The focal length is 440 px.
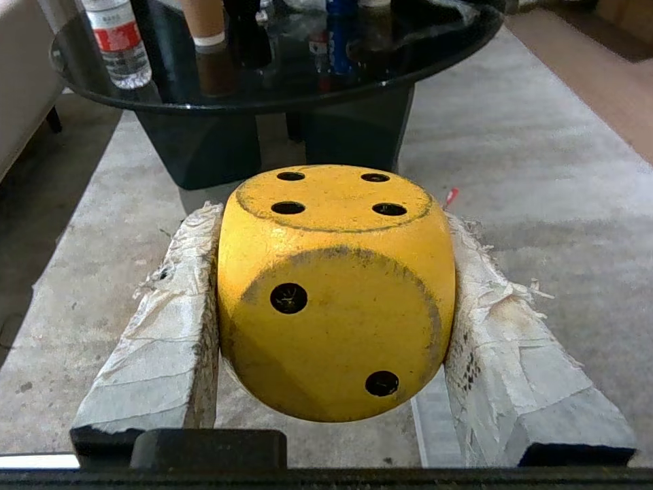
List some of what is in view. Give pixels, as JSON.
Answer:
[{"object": "yellow die", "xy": [335, 292]}]

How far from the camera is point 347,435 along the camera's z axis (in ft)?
2.33

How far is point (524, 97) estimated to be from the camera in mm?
1452

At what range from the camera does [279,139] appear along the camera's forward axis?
1335 mm

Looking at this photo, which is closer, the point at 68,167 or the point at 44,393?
the point at 44,393

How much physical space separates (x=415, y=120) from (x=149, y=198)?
0.83m

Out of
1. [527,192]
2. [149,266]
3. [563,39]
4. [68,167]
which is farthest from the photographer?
[563,39]

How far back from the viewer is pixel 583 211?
3.500 feet

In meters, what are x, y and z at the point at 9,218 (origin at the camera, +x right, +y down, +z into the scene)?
(-0.881, -0.073, 1.136)

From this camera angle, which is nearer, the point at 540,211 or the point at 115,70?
the point at 115,70

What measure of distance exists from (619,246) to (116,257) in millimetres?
1131

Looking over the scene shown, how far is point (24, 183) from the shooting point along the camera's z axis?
124.8 cm

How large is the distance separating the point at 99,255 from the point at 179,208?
9.11 inches

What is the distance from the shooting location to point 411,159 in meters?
1.24

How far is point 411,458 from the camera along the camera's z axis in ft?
2.24

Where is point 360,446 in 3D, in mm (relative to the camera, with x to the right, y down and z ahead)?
(53, 320, 696)

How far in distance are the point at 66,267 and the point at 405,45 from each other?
88.7 centimetres

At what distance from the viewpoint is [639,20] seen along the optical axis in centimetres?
168.0
